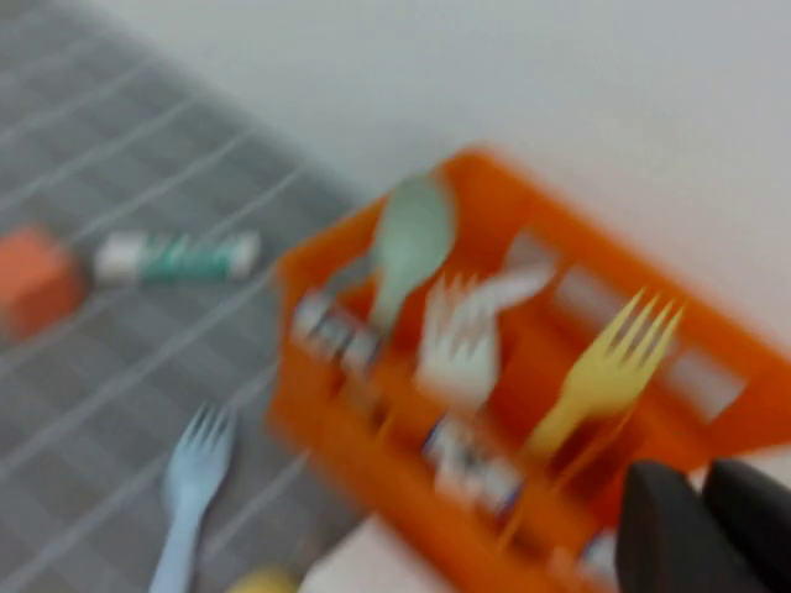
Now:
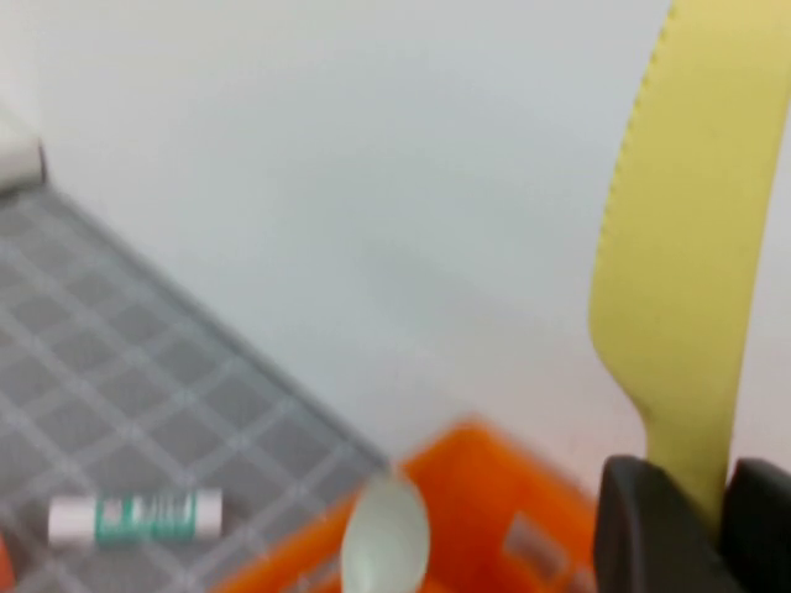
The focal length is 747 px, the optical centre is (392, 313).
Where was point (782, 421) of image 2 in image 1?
[753, 119]
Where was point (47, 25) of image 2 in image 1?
out of view
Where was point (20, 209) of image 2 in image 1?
out of view
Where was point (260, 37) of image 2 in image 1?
out of view
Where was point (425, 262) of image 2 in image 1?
out of view
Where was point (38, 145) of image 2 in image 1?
out of view
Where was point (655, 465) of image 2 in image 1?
on the gripper
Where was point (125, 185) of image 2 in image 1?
out of view
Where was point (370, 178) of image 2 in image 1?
out of view
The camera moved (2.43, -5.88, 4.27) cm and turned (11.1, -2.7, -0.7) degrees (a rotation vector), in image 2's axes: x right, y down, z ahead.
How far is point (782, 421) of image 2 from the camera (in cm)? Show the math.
Match in image 1: (753, 119)
Lens distortion: small
Without the rotation = (753, 119) rotated by (-11.1, 2.7, 0.7) degrees = (787, 270)
Parallax in y = 270 - 421 = -151 px
Pixels from centre = 270 - 313 = -43 px
Depth = (focal length * move down - pixels from centre * move ahead) / parallax = (747 * (-5.88) - (-43) * 4.27) / (-151) = (-4392.36 - (-183.61)) / (-151) = -4208.75 / (-151) = 27.9 cm
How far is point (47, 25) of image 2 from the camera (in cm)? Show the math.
Match in image 1: out of view, so can't triangulate
Depth: about 50.0 cm
